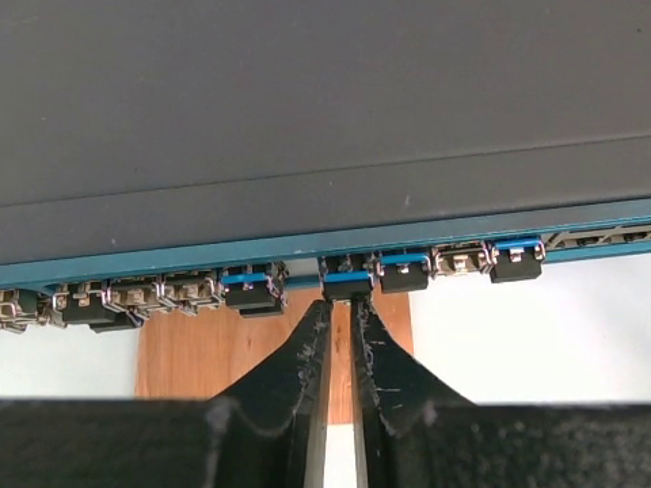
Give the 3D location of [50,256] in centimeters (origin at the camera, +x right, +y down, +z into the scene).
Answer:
(-6.8, 0.3, 13.2)

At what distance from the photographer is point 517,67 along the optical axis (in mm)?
137

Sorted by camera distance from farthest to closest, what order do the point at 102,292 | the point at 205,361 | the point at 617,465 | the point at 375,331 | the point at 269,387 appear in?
the point at 205,361 > the point at 102,292 > the point at 375,331 > the point at 269,387 > the point at 617,465

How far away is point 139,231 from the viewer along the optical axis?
132mm

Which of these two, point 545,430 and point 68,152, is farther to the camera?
point 68,152

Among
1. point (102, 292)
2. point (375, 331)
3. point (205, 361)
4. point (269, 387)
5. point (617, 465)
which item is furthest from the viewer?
point (205, 361)

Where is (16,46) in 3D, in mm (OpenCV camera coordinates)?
(-89, -57, 155)

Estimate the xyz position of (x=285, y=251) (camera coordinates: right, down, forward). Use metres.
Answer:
(-0.010, 0.002, 0.128)

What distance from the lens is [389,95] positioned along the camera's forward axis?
138 mm

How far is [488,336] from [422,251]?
1.040ft

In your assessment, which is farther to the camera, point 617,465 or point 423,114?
point 423,114

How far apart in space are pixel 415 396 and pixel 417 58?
0.096 m

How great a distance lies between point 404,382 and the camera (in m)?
0.087

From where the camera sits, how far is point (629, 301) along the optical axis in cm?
42.3

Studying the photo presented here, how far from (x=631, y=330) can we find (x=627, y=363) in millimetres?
28

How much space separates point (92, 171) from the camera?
0.139m

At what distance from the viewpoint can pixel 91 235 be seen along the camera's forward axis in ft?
0.437

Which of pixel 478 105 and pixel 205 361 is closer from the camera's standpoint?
pixel 478 105

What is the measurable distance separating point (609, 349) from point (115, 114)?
1.338 feet

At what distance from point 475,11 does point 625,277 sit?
365mm

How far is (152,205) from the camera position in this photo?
0.134 m

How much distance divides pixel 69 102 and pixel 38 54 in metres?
0.020

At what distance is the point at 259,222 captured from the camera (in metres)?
0.130
